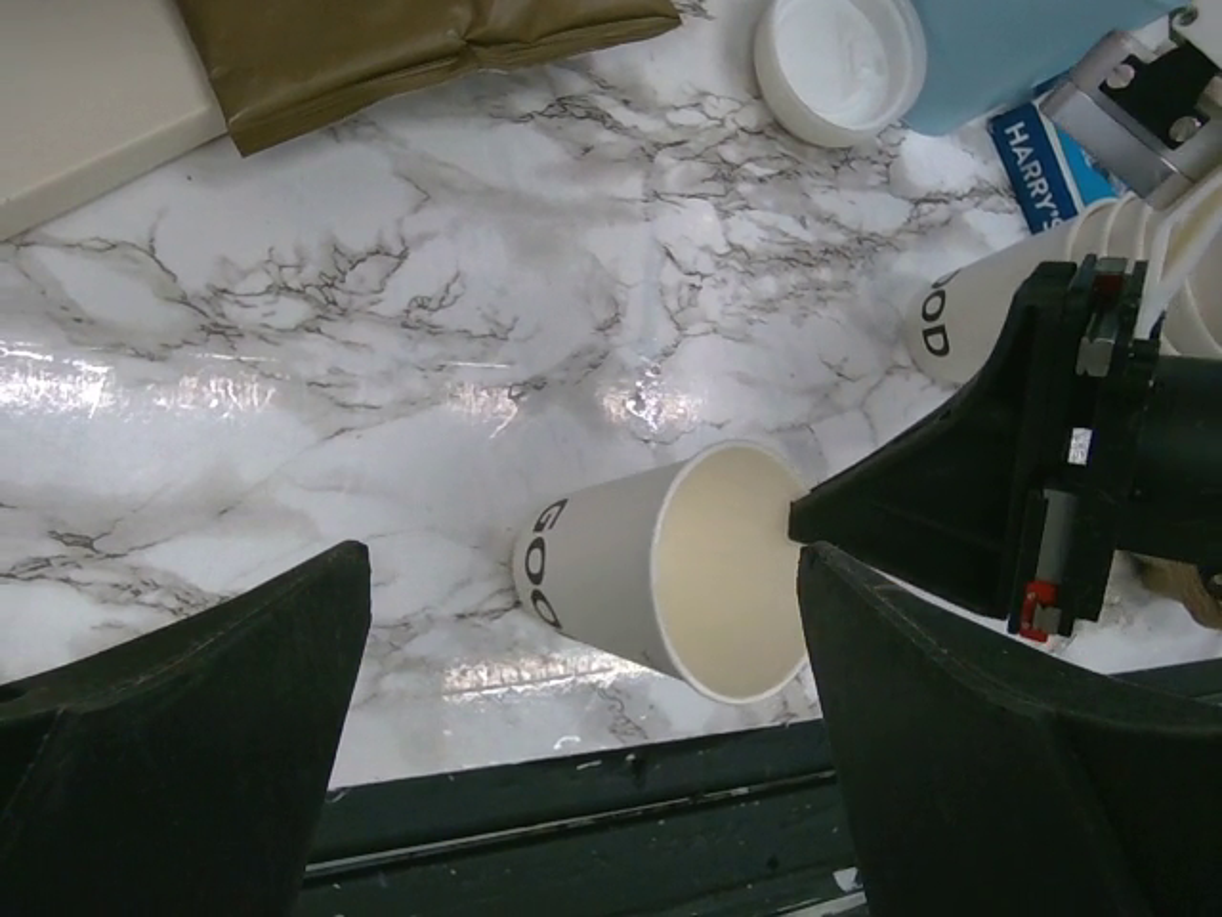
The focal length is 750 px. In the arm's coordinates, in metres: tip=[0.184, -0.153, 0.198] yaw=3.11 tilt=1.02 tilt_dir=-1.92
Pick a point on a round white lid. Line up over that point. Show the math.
Round white lid: at (841, 60)
Going straight down, the gripper lands at: (403, 541)
Offset right in the image: about 0.221 m
Offset up in the image: about 0.258 m
Image right, in the arm's axes = (cos(yaw), sin(yaw)) = (cos(3.11), sin(3.11)) = (-1.000, 0.032)
Image up, in the arm's axes = (-sin(yaw), cos(yaw)) = (-0.032, -1.000)
Move = offset right * image right + offset up * image up = 0.221 * (-1.000, 0.032) + 0.258 * (-0.032, -1.000) = (-0.229, -0.251) m
New position = tip + move = (0.184, -0.153) + (-0.229, -0.251) = (-0.045, -0.404) m
Length of the move = sqrt((-0.229)^2 + (-0.251)^2) = 0.340 m
Lined up before the move (within 0.02 m)? 0.340 >= 0.02, so no
